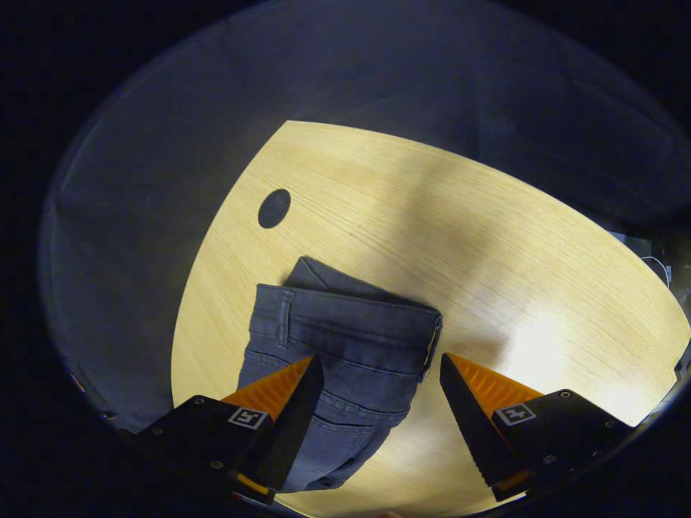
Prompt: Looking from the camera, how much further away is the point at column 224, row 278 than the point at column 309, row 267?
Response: 6.9 cm

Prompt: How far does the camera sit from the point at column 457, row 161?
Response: 17.7 cm

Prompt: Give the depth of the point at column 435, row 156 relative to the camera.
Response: 18.9 cm

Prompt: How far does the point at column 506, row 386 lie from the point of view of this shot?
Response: 7.5 cm

